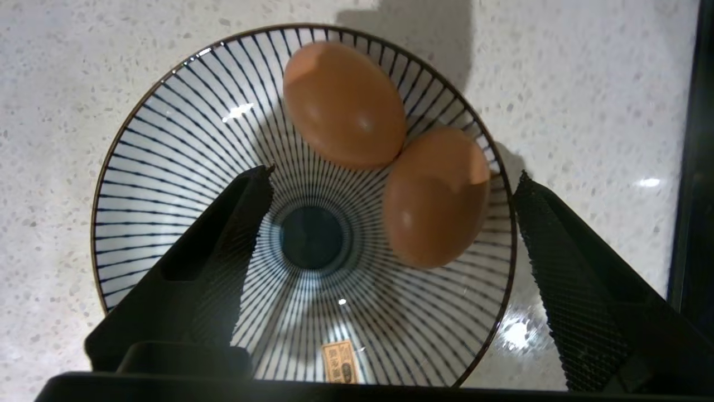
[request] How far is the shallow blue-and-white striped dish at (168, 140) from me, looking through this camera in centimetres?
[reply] 16.3cm
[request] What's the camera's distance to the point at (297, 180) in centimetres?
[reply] 17.1cm
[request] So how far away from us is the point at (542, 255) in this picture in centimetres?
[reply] 10.6cm
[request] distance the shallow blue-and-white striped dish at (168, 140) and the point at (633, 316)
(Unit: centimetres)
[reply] 17.7cm
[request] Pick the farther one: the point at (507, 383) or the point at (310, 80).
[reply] the point at (507, 383)
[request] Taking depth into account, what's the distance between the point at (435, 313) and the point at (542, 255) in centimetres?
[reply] 6.8cm
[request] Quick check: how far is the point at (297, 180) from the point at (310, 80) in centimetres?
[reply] 5.3cm
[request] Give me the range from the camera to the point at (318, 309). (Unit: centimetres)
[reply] 17.1cm
